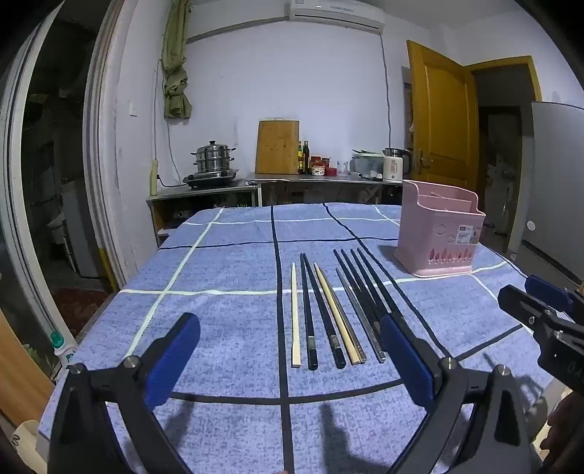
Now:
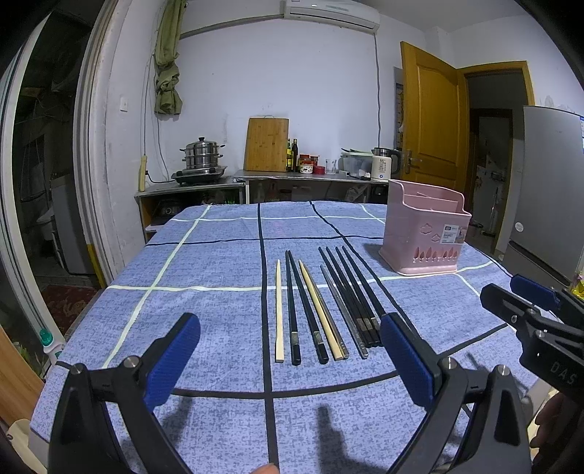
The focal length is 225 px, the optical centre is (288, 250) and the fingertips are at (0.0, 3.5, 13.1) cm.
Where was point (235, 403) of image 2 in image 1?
[251, 409]
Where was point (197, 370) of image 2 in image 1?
[212, 376]
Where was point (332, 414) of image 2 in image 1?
[349, 420]
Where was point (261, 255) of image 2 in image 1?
[276, 258]
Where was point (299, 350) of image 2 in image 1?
[316, 355]
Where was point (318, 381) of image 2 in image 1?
[335, 387]
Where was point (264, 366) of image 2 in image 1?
[280, 371]
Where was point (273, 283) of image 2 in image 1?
[289, 287]
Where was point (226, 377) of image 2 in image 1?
[242, 383]
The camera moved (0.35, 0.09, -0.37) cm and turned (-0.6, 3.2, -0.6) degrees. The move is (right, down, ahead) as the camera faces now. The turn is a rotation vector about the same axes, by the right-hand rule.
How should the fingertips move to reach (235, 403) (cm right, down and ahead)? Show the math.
Match in image 1: (251, 409)
Lens distortion: too large to triangulate
Estimated depth ≈ 14.3 cm
Right of the camera ≈ -4.1 cm
Down from the camera ≈ 12.0 cm
Offset = (right, down, depth) − fingertips = (-4.1, 12.0, 14.3) − (0.0, 3.5, 13.1) = (-4.1, 8.5, 1.2) cm
If I closed now, would that point be between the fingertips? no
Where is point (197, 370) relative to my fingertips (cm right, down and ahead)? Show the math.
Match in image 1: (212, 376)
Lens distortion: too large to triangulate
Estimated depth ≈ 16.7 cm
Right of the camera ≈ -8.1 cm
Down from the camera ≈ 10.7 cm
Offset = (right, down, depth) − fingertips = (-8.1, 10.7, 16.7) − (0.0, 3.5, 13.1) = (-8.1, 7.2, 3.6) cm
If I closed now, would that point be between the fingertips? no
